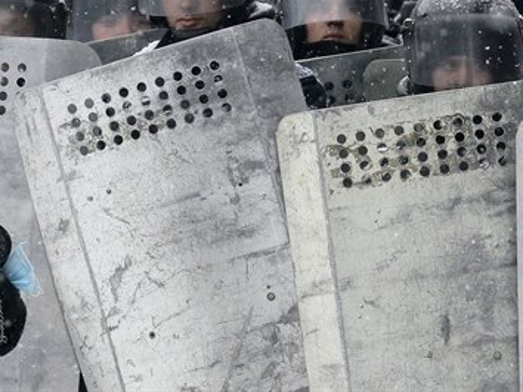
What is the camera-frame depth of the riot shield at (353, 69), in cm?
1434.4
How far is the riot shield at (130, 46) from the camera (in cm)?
1528.5
